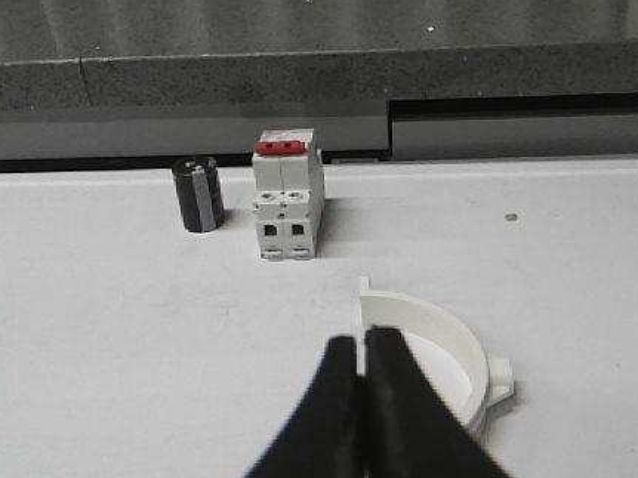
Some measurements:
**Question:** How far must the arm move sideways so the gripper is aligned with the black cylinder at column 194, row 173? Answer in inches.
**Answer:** left 4.5 in

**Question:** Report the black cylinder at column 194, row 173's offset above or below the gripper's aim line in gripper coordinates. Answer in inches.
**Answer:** down 3.5 in

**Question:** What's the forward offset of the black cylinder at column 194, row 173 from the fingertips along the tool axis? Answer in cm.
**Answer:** ~36.1 cm

